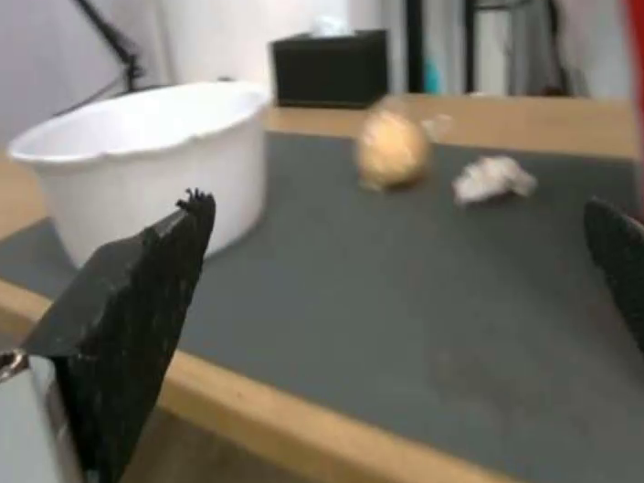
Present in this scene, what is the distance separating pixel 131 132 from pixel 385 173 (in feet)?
0.978

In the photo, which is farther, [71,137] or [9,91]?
[9,91]

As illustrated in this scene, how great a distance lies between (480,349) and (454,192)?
206mm

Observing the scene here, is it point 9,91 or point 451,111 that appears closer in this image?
point 451,111

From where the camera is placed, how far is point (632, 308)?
97 millimetres

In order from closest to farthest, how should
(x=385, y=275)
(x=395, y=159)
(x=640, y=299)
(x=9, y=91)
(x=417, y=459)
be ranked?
1. (x=640, y=299)
2. (x=417, y=459)
3. (x=385, y=275)
4. (x=395, y=159)
5. (x=9, y=91)

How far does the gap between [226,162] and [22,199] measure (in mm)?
368

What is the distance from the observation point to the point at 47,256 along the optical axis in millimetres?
474

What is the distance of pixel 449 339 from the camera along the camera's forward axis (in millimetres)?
298

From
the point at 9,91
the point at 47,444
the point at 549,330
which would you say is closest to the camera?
the point at 47,444

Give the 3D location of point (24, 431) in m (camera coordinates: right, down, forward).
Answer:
(-0.042, 0.020, 0.069)

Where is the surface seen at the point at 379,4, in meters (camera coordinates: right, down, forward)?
(0.142, -0.441, 1.065)

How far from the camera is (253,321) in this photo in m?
0.348

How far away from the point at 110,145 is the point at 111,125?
17 mm

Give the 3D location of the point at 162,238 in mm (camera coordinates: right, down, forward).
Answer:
(-35, -1, 102)

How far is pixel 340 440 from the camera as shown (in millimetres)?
257

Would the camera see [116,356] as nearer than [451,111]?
Yes

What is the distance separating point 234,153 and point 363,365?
19.6cm

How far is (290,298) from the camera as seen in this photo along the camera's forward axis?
36.2 centimetres

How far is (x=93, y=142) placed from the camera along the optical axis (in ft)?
1.660

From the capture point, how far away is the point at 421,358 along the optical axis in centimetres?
29.0

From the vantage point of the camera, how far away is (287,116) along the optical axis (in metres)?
0.836

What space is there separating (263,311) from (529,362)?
19.5 centimetres
